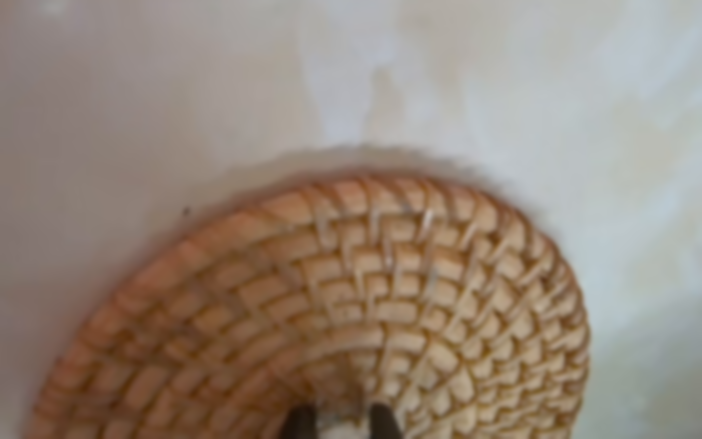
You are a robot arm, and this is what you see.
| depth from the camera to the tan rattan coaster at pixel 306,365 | 9.7 cm. |
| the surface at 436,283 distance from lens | 9.9 cm. |
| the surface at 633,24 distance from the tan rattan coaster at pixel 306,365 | 7.8 cm. |
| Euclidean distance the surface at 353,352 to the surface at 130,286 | 3.8 cm. |
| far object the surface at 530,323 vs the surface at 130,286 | The surface at 530,323. |
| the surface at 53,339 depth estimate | 8.6 cm. |
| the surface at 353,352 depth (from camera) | 9.9 cm. |
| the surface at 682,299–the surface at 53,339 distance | 12.8 cm. |
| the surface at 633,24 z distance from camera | 9.0 cm. |
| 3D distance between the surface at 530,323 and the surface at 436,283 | 2.5 cm. |
